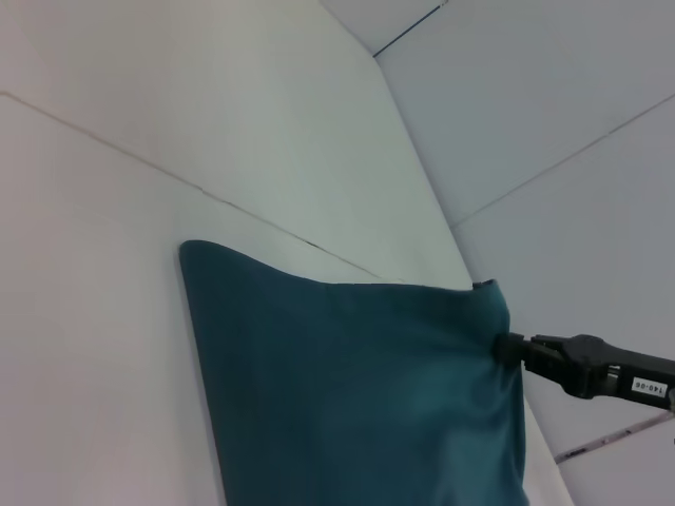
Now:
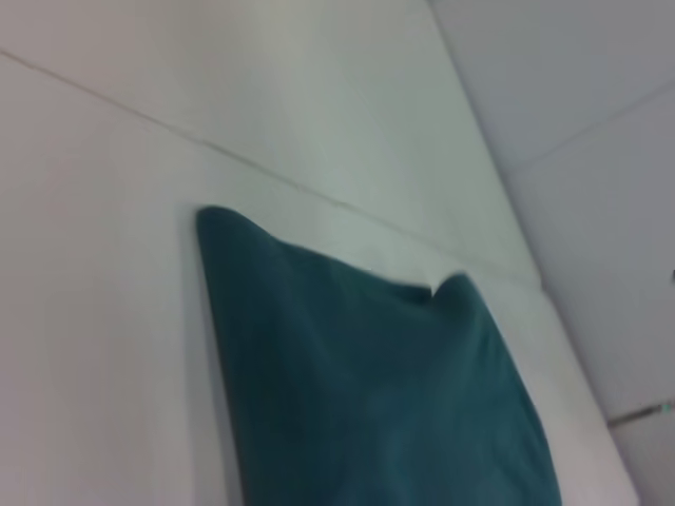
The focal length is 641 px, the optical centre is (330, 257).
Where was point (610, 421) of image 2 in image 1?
[557, 457]
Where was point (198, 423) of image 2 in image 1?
[196, 426]
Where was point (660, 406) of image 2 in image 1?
[603, 439]
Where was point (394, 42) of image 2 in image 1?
[353, 105]
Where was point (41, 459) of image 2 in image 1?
[69, 445]
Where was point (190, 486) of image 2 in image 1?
[191, 480]
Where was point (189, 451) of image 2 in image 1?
[189, 450]
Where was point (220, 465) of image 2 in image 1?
[216, 464]
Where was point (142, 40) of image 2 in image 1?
[140, 95]
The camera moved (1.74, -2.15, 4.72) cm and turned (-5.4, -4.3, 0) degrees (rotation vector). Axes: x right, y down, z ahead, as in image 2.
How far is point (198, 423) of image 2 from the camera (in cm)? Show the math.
In image 1: (196, 426)
Lens distortion: small
Without the rotation = (196, 426) rotated by (5.4, 4.3, 0) degrees = (248, 361)
Shift in y = 361 - 423 = -62 px
Pixels from centre = 361 - 257 = 104 px
Depth = (focal length * move down - pixels from centre * move ahead) / shift = (641 * (-2.15) - 104 * 4.72) / (-62) = (-1378.15 - 490.88) / (-62) = -1869.03 / (-62) = 30.1 cm
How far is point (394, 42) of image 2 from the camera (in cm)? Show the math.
In image 1: (353, 105)
Lens distortion: small
Without the rotation = (353, 105) rotated by (5.4, 4.3, 0) degrees = (403, 38)
Shift in x = 403 - 394 = 9 px, too small to triangulate
Depth ≈ 84.3 cm
